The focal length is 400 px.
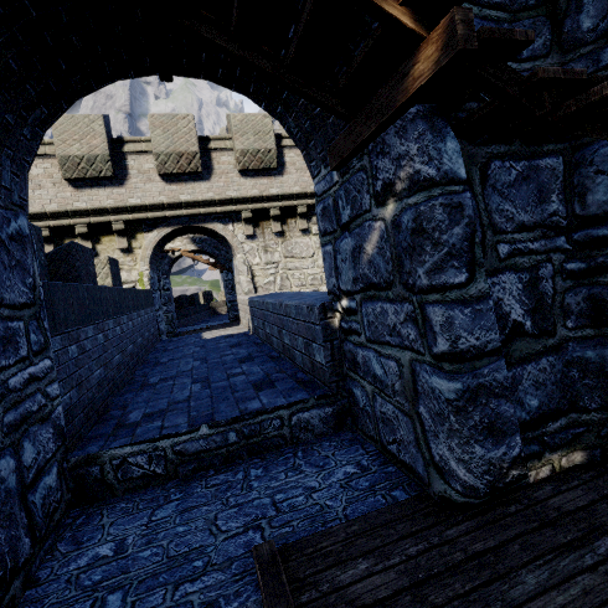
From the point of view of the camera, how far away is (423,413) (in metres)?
2.91

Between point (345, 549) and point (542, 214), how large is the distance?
2.83 metres

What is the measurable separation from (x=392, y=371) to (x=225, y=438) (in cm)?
201

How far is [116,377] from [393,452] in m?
4.79

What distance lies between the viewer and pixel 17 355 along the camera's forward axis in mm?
3290

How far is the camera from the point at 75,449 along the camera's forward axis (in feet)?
13.8

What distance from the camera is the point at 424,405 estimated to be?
287cm

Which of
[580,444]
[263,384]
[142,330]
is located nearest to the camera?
[580,444]

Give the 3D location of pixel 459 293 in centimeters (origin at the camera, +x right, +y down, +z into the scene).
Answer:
(101, -7, 249)

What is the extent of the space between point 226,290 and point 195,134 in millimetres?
10329

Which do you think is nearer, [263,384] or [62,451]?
[62,451]

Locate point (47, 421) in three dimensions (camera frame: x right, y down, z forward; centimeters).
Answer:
(-217, 99, 367)

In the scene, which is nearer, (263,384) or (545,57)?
(545,57)

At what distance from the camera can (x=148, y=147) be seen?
1283cm

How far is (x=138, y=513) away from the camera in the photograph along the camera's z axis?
3697 millimetres

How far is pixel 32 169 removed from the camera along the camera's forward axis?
40.0ft

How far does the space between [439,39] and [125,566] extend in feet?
12.5

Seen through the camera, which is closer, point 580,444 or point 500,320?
point 500,320

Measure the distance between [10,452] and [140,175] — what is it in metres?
11.6

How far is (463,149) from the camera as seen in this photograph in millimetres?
2753

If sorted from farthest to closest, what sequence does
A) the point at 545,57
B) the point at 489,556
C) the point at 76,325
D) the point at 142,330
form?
the point at 142,330, the point at 76,325, the point at 545,57, the point at 489,556

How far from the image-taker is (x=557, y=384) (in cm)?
302

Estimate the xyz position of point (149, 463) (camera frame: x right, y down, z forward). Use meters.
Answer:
(-1.48, 1.54, 4.12)
